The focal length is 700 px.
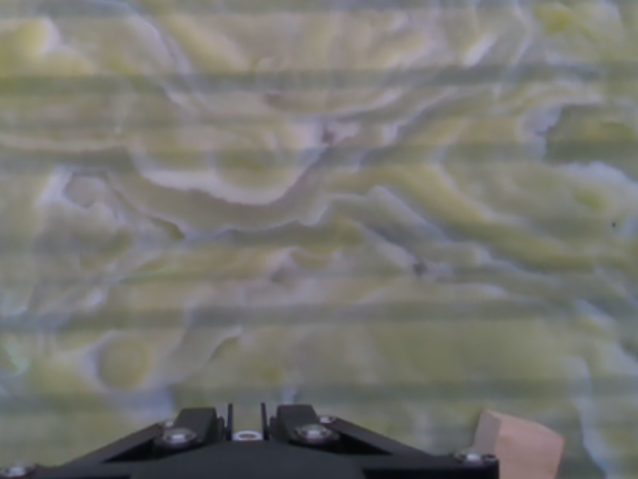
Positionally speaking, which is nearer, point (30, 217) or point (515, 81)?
point (30, 217)

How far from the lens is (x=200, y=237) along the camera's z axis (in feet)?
1.139

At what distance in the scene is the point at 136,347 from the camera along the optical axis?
0.344 meters

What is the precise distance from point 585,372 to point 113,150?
25.9 cm

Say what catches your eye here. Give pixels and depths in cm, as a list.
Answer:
- wooden block [518,451]: 33.1 cm

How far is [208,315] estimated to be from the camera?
0.348m

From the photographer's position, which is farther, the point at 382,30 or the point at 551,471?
the point at 382,30

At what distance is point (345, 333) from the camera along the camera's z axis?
354 millimetres

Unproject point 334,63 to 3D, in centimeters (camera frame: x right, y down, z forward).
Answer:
(0.8, -8.9, 35.4)

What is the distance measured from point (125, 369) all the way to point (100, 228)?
0.071 meters

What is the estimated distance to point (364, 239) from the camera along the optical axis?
355 mm

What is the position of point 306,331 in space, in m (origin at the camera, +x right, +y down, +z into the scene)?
(-0.006, 0.046, 0.352)

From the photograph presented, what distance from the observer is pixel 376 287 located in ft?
1.166

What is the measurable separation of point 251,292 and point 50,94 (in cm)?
14.1

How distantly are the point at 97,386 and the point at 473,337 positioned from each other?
0.615 ft

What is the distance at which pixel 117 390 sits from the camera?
343 mm

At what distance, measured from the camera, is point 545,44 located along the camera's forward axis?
0.363 metres
